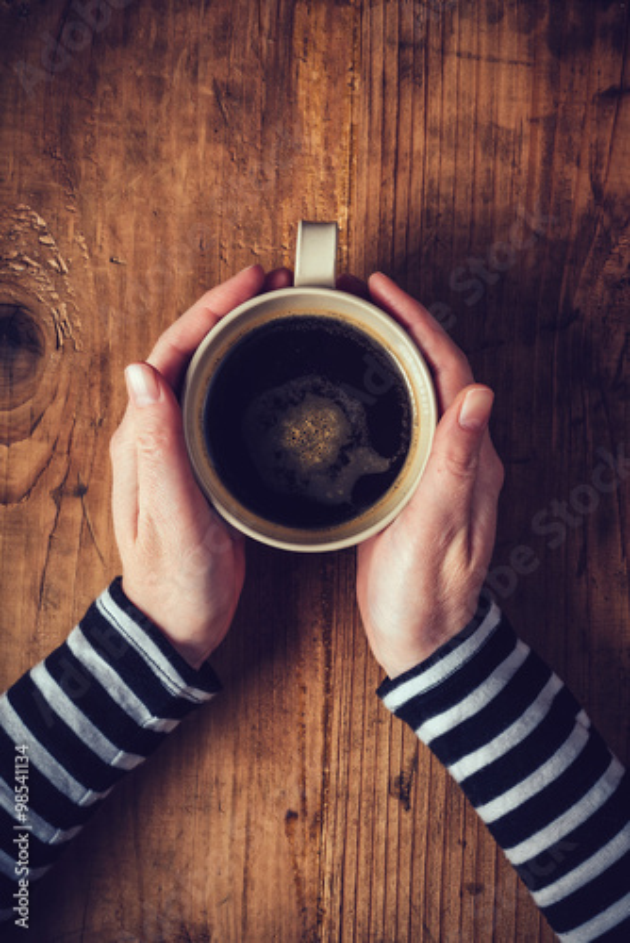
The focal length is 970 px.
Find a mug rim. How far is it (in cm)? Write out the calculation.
Location: (383, 340)
Edges: (298, 287), (323, 551)
Span in pixels = sqrt((323 - 298)^2 + (551 - 287)^2) = 265 px
Real span ≈ 9.7 cm
Depth = focal length * real span / span in pixels = 970 * 9.7 / 265 = 35.5 cm
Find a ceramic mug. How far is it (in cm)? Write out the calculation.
Location: (308, 412)
Edges: (304, 547), (312, 223)
Span in pixels = sqrt((312 - 304)^2 + (547 - 223)^2) = 324 px
Real span ≈ 12.4 cm
Depth = focal length * real span / span in pixels = 970 * 12.4 / 324 = 37.1 cm
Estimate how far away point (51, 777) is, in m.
0.366
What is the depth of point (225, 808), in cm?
39.8
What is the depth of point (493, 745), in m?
0.361
